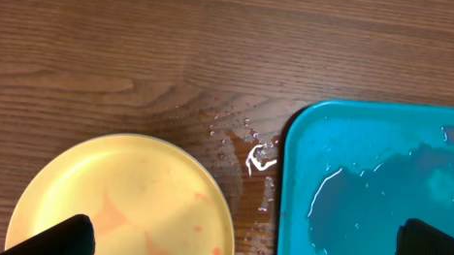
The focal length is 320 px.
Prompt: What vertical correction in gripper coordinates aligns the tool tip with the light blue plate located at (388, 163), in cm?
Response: Shift 10.0 centimetres down.

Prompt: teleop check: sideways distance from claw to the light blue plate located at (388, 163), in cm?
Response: Just about 13.9 centimetres to the right.

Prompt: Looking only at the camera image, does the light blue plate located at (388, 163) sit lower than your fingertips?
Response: No.

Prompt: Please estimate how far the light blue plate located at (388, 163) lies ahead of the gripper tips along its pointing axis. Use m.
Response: 0.188 metres ahead.

